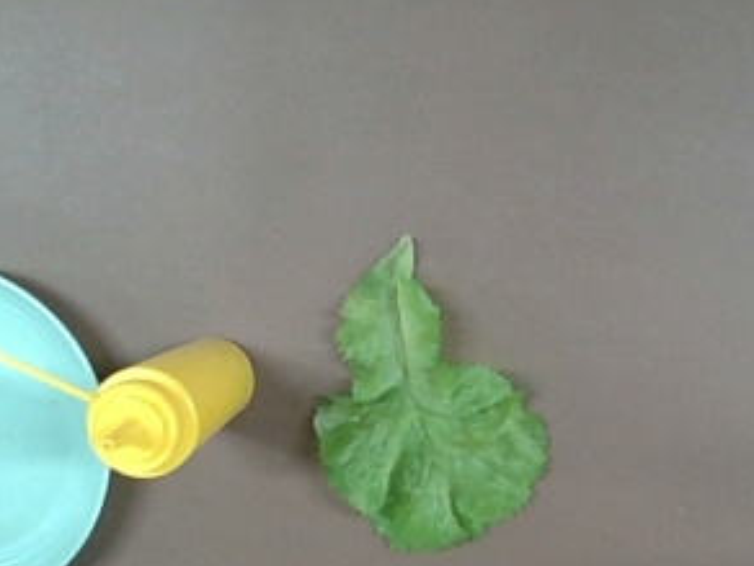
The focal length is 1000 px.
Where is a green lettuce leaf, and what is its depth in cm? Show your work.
Pixel: (435, 445)
Endpoints: (340, 320), (491, 527)
Size in the image = sqrt((491 - 340)^2 + (527 - 320)^2) = 256 px
True size ≈ 14.3 cm
Distance = focal length * true size / size in the image = 1000 * 14.3 / 256 = 55.9 cm
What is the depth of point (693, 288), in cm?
54.8
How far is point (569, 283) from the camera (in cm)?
54.9
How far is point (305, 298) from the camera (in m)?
0.55
